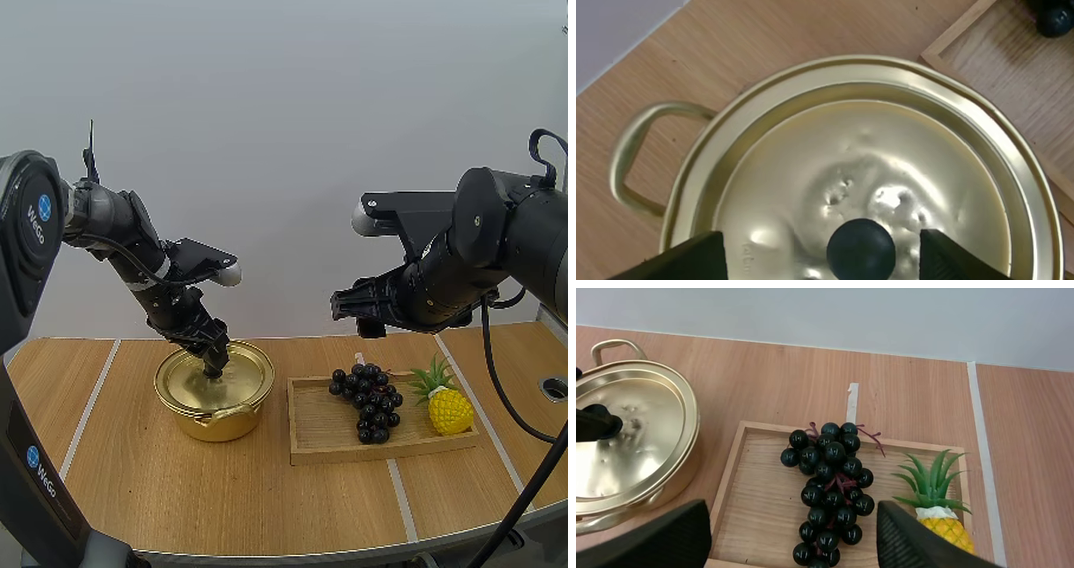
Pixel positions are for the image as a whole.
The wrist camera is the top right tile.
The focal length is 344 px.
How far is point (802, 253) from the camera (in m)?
0.144
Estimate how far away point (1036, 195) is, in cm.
15.0
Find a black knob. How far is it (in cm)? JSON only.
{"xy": [861, 253], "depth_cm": 11.8}
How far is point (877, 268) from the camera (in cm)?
11.8
